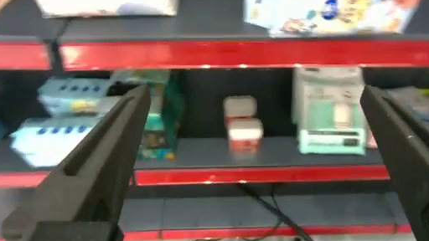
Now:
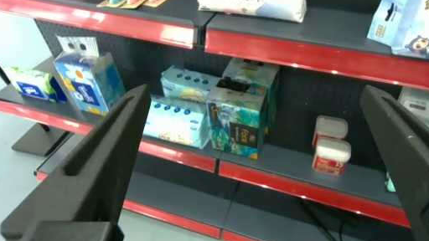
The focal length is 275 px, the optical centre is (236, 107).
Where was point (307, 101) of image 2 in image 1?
[213, 84]
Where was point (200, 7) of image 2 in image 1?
[47, 15]
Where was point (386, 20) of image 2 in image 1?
[258, 2]
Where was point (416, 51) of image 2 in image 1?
[290, 32]
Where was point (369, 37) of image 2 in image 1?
[246, 21]
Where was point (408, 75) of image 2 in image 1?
[288, 56]
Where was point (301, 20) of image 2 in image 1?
[174, 13]
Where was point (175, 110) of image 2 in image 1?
[66, 130]
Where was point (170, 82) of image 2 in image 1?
[54, 98]
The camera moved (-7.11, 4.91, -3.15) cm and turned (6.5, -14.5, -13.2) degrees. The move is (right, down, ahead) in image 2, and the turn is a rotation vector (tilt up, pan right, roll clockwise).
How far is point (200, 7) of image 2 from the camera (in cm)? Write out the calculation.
In image 1: (47, 15)
Lens distortion: small
Without the rotation = (47, 15) rotated by (-6.5, 14.5, 13.2) degrees = (158, 30)
Parallax in x = 158 - 200 = -42 px
Pixels from centre = 158 - 236 = -78 px
Depth = (focal length · move right - pixels from centre · move ahead) / parallax = (275 · (-7.11) - (-78) · (-3.15)) / (-42) = (-1955.25 - 245.7) / (-42) = -2200.95 / (-42) = 52.4 cm
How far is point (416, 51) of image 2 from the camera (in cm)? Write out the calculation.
In image 1: (290, 32)
Lens distortion: small
Without the rotation = (290, 32) rotated by (-6.5, 14.5, 13.2) degrees = (379, 83)
Parallax in x = 379 - 416 = -37 px
Pixels from centre = 379 - 236 = 143 px
Depth = (focal length · move right - pixels from centre · move ahead) / parallax = (275 · (-7.11) - 143 · (-3.15)) / (-37) = (-1955.25 - (-450.45)) / (-37) = -1504.8 / (-37) = 40.7 cm
